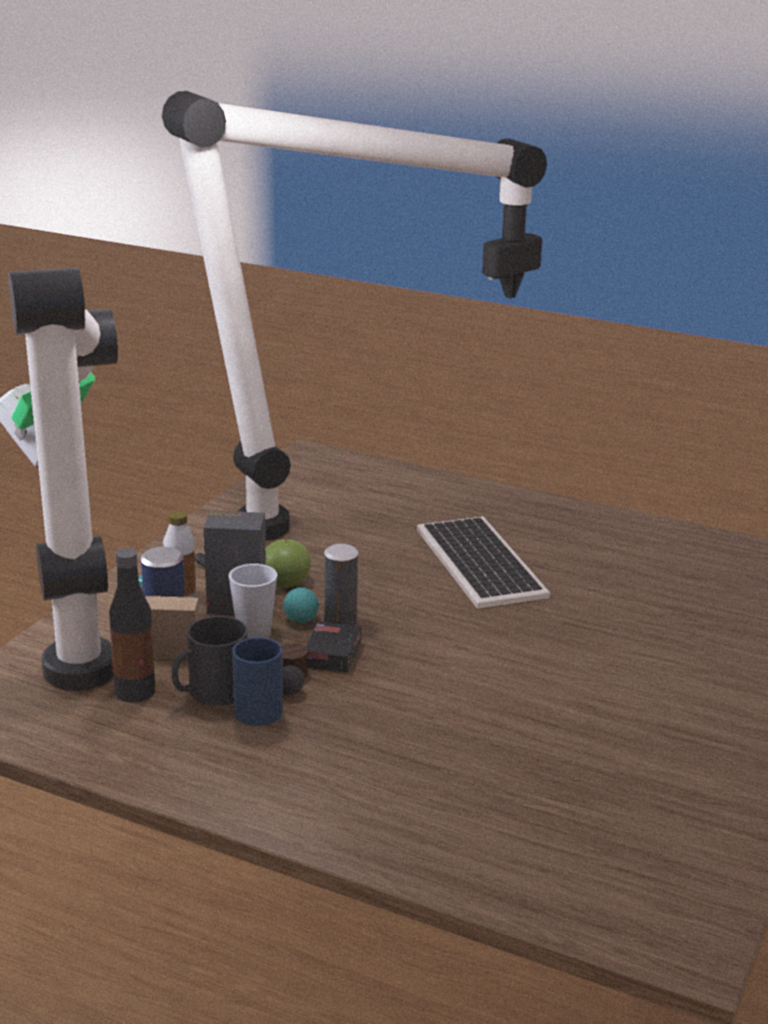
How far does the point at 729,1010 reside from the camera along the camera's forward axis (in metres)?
1.573

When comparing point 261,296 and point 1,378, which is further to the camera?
point 261,296

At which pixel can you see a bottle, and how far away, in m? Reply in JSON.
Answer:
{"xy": [131, 633], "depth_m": 2.043}

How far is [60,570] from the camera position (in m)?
2.041

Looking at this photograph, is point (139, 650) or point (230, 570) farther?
point (230, 570)

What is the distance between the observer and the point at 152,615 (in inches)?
85.39

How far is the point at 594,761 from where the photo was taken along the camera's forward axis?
6.512 ft

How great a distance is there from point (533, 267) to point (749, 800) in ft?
3.833

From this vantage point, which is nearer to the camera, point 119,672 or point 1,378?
point 119,672

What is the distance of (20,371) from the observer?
5837mm

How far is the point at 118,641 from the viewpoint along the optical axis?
2052 mm

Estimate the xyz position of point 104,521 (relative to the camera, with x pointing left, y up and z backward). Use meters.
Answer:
(0.900, -0.031, -4.610)

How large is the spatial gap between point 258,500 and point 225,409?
3.000m

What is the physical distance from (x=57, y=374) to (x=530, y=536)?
995mm

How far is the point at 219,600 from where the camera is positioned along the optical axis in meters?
2.318

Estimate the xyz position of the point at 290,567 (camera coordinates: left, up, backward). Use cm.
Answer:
(15.5, -9.2, -237.2)

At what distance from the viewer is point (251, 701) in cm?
202.8

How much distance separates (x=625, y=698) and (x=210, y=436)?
3334 millimetres
